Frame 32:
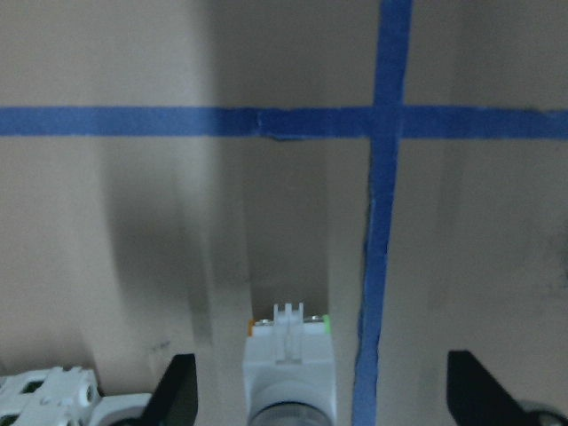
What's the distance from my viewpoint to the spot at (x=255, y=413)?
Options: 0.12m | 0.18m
0.12m
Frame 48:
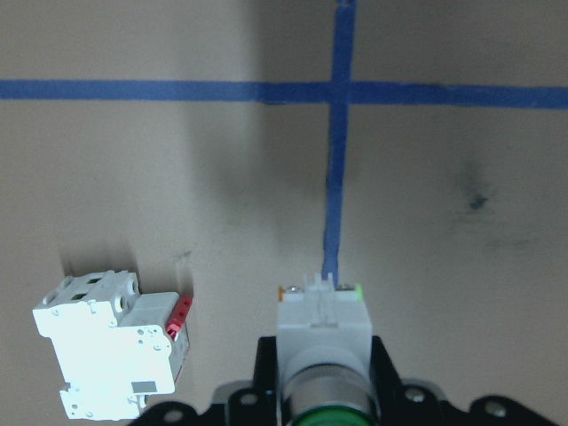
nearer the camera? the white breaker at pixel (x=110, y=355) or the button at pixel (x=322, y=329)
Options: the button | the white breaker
the button
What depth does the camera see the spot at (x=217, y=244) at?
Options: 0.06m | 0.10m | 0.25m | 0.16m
0.25m
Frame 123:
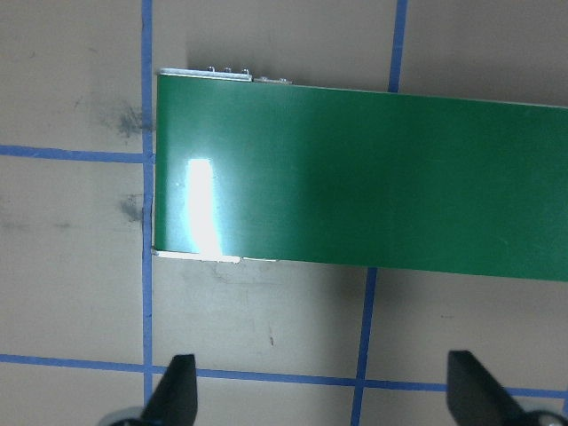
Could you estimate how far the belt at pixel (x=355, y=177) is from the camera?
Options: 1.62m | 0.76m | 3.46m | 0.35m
0.35m
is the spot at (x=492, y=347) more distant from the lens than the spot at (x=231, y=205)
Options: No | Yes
Yes
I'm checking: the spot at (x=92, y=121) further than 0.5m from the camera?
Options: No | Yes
No
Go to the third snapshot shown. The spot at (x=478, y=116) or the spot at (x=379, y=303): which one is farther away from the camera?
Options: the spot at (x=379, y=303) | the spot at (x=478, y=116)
the spot at (x=379, y=303)
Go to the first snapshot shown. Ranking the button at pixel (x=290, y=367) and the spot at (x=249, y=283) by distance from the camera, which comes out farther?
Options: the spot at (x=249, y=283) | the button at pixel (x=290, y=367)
the spot at (x=249, y=283)
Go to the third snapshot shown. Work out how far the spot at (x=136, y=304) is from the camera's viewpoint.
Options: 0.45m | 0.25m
0.45m
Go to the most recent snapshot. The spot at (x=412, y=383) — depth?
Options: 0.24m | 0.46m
0.46m
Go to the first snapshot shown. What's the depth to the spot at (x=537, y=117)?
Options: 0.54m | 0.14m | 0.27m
0.14m
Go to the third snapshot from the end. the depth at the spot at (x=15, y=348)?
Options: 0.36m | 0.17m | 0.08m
0.17m
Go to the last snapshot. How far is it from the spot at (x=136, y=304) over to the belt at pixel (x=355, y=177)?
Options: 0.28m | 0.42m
0.28m
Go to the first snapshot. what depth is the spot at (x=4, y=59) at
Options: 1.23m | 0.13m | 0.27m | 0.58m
0.13m
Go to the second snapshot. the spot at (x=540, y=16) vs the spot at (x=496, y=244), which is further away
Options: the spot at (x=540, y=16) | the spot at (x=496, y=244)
the spot at (x=496, y=244)
